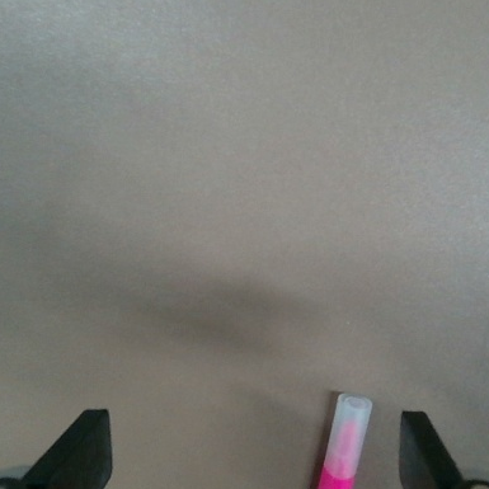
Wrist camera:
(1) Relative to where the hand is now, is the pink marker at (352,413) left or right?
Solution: right
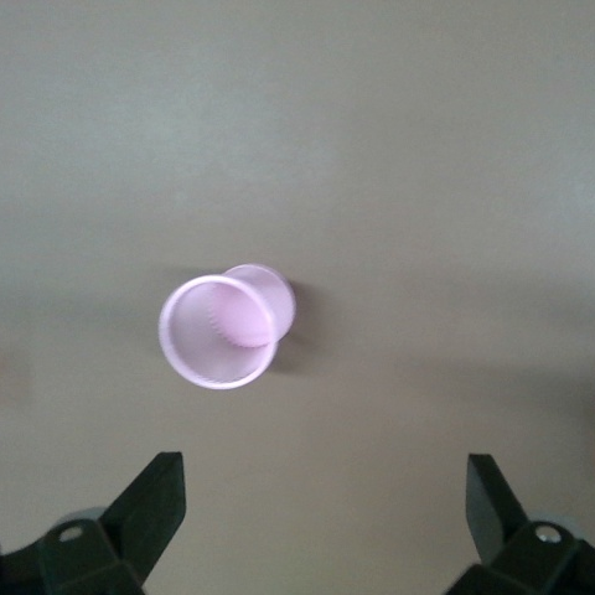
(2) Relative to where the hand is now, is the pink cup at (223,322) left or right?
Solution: left
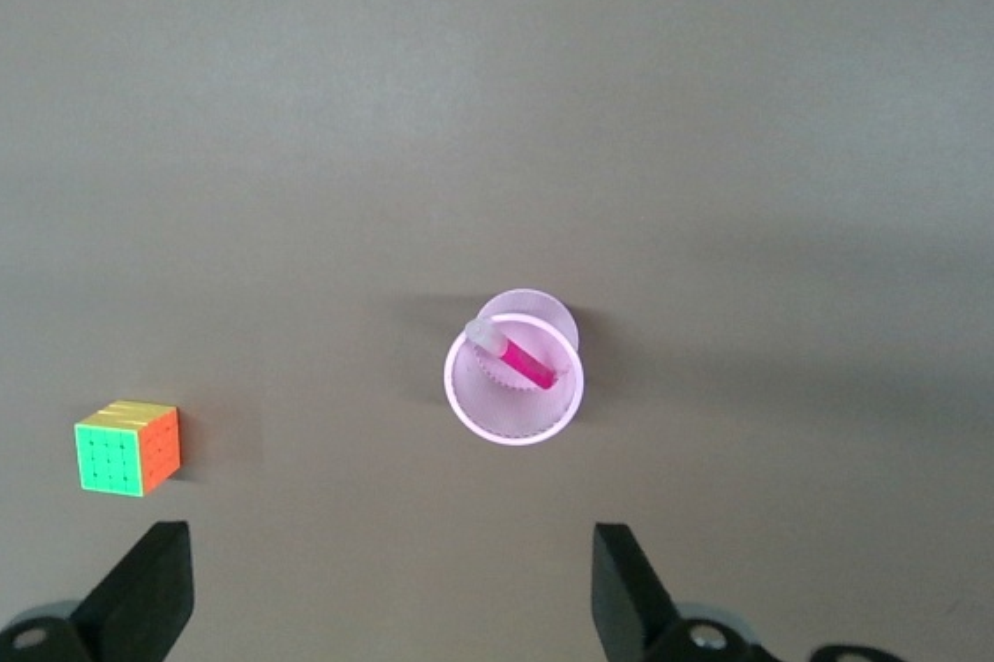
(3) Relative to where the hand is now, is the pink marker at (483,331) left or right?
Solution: right
